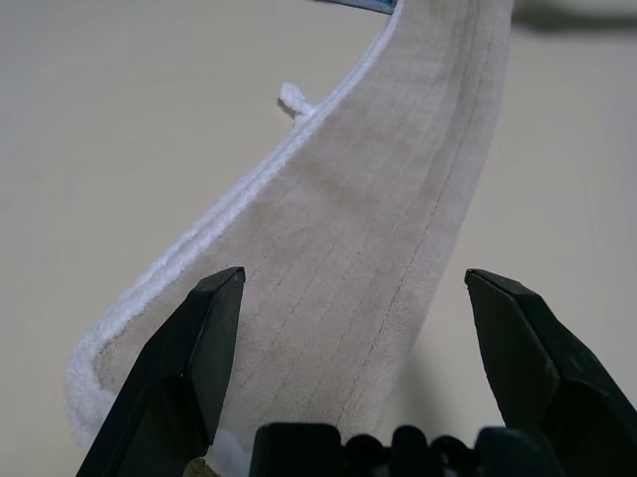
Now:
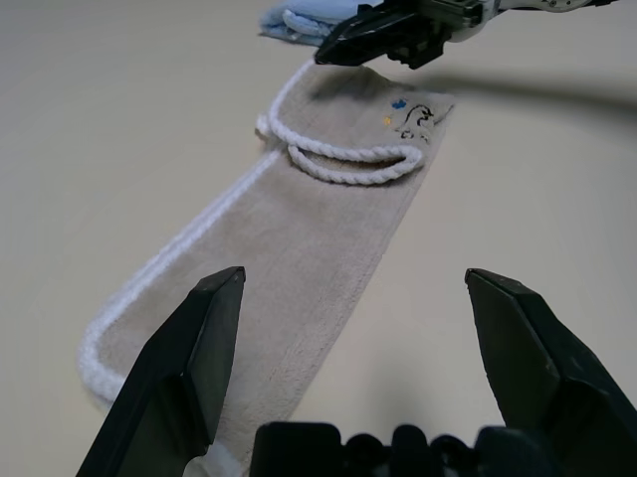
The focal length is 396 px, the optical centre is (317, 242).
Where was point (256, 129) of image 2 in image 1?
[279, 100]
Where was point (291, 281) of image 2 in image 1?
[338, 297]
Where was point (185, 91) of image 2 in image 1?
[199, 53]
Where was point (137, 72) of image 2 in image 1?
[144, 29]
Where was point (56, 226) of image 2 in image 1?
[46, 211]
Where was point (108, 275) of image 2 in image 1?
[109, 278]
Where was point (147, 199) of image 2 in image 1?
[156, 181]
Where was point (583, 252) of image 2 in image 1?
out of view
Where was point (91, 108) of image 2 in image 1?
[90, 70]
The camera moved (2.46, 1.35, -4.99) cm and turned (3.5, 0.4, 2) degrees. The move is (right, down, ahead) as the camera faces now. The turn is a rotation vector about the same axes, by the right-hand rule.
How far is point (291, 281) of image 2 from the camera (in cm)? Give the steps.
Same point in image 1: (338, 297)
Lens distortion: small
With the camera's turn undone = (338, 297) rotated by (-3.5, -0.4, -2) degrees = (338, 321)
Parallax in x = 338 - 291 = 47 px
Pixels from centre = 338 - 317 = 21 px
Depth = (focal length × move right - pixels from centre × move ahead) / parallax = (396 × 2.46 - 21 × (-4.99)) / 47 = (974.16 - (-104.79)) / 47 = 1078.95 / 47 = 23.0 cm
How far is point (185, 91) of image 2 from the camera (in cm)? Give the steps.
Same point in image 1: (199, 53)
Lens distortion: small
With the camera's turn undone = (199, 53) rotated by (-3.5, -0.4, -2) degrees = (193, 86)
Parallax in x = 193 - 185 = 8 px, too small to triangulate
Estimated depth ≈ 42.9 cm
